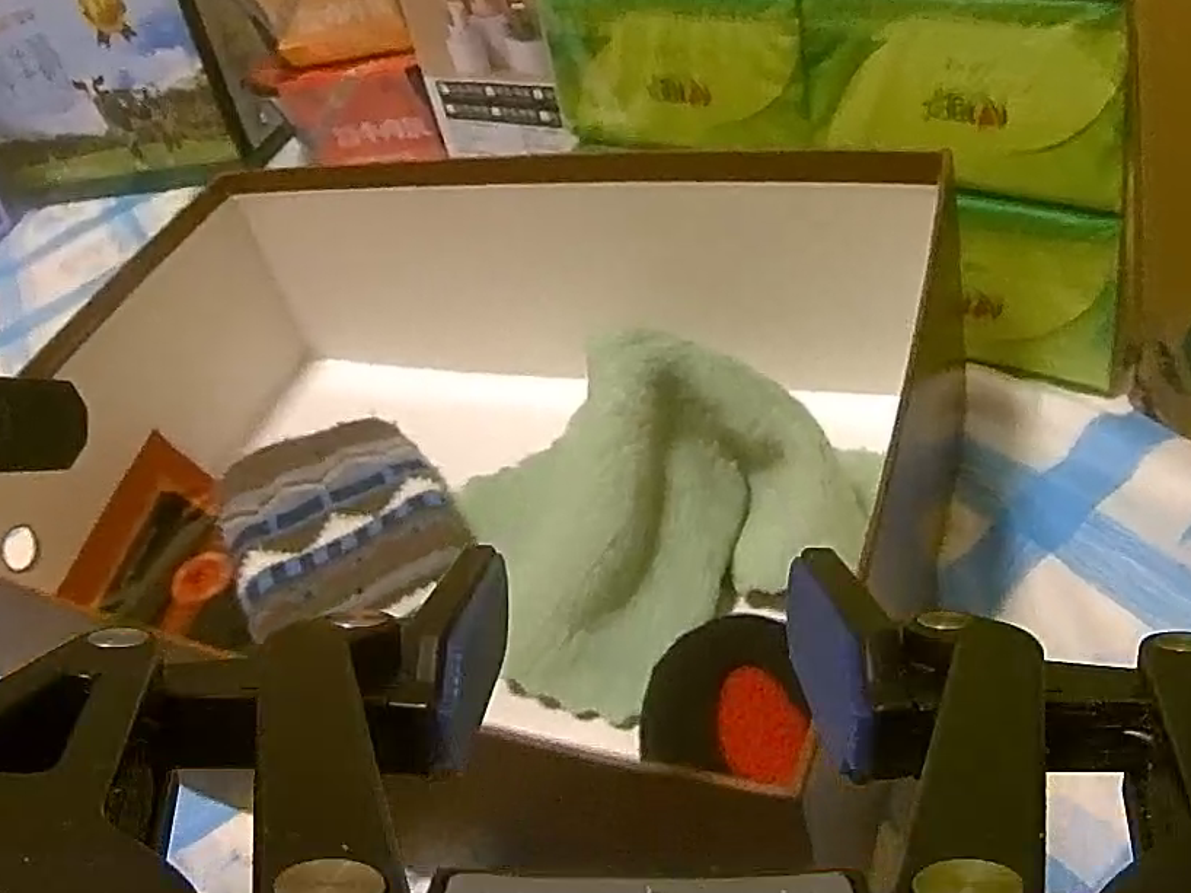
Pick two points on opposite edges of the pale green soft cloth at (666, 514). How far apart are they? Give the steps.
Real size ≈ 13.7 cm
Endpoints: (513, 684), (781, 388)
Apparent size = √((781 - 513)² + (684 - 388)²) = 399 px
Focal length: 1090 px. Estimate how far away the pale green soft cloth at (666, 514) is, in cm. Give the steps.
Distance = focal length · real size / apparent size = 1090 · 13.7 / 399 = 37.4 cm
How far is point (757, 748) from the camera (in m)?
0.31
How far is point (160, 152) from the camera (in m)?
0.78
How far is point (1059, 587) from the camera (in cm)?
34.3
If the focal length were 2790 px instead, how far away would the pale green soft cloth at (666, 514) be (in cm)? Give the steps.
Distance = focal length · real size / apparent size = 2790 · 13.7 / 399 = 95.8 cm
